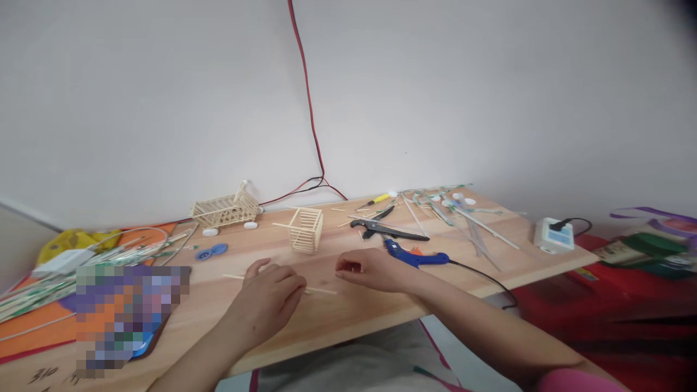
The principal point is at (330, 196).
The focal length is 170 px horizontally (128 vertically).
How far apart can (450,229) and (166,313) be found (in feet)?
2.121

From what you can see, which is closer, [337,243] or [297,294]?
[297,294]

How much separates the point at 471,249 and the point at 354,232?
0.279 meters

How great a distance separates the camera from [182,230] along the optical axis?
1.522ft

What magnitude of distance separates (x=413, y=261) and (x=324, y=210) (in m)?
0.285

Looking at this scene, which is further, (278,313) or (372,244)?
(372,244)

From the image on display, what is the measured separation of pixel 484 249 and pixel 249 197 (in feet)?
1.968

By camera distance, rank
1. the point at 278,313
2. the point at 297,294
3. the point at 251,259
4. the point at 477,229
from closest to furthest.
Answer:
1. the point at 278,313
2. the point at 297,294
3. the point at 251,259
4. the point at 477,229

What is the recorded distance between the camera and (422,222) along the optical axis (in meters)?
0.488

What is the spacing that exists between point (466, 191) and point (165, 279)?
87.7 centimetres

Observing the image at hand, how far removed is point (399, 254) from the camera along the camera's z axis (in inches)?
14.66

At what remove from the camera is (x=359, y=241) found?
0.429 metres

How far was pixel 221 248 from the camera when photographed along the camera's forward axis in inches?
16.12

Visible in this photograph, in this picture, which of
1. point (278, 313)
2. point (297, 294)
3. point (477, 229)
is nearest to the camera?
point (278, 313)

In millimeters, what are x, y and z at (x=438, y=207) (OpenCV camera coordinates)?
(335, 46, 537)

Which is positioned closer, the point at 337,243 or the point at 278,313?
the point at 278,313

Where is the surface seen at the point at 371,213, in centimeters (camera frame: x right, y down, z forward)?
(12.1, 6.9, 50.8)

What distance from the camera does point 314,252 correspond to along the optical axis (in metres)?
0.396

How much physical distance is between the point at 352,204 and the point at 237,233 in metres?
0.343

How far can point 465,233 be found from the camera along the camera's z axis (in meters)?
0.451

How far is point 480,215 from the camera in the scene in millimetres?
513

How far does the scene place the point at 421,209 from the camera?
20.92 inches

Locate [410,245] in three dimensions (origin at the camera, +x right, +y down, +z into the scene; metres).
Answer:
(0.194, 0.159, 0.418)
